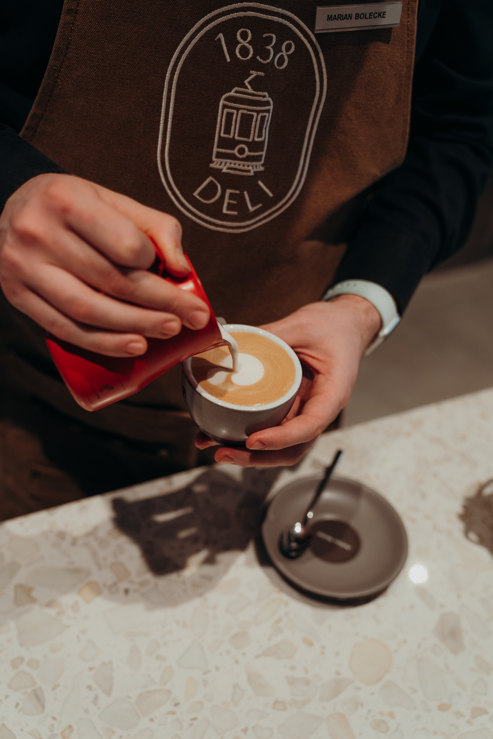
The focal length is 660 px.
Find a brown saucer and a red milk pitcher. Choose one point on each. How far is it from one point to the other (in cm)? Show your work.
Brown saucer: pixel (338, 539), depth ≈ 59.9 cm
Red milk pitcher: pixel (130, 370), depth ≈ 43.8 cm
Difference in the image plane ≈ 22.3 cm
Depth difference = 59.9 − 43.8 = 16.1 cm
Distance = √(difference in the image plane² + depth difference²) = √(22.3² + 16.1²) = 27.5 cm
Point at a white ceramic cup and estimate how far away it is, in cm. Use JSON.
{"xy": [229, 412], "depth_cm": 49.3}
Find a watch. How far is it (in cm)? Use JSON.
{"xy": [375, 301], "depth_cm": 66.9}
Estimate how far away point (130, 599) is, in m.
0.552
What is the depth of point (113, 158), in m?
0.543
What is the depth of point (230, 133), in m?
0.546
